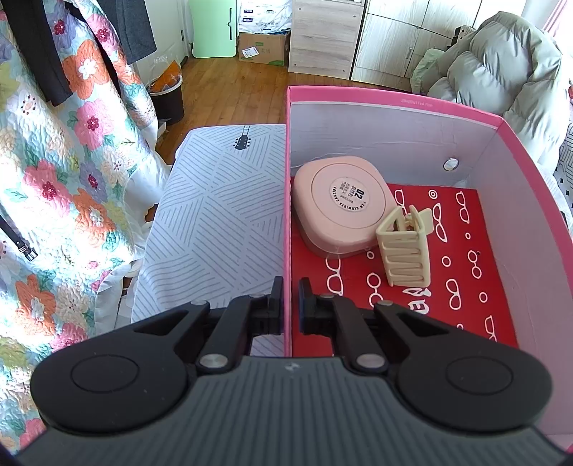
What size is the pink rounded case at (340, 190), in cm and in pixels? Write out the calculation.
Real span: about 7.2 cm
Opposite edges: (331, 157), (358, 252)
Apparent span = sqrt((358 - 331)^2 + (252 - 157)^2) = 99 px
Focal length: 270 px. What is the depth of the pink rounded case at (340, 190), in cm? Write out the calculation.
Distance = focal length * real span / apparent span = 270 * 7.2 / 99 = 19.6 cm
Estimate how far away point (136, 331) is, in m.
0.07
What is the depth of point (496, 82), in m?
0.59
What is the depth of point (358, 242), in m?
0.17
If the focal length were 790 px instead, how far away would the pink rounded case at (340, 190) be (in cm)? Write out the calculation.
Distance = focal length * real span / apparent span = 790 * 7.2 / 99 = 57.5 cm
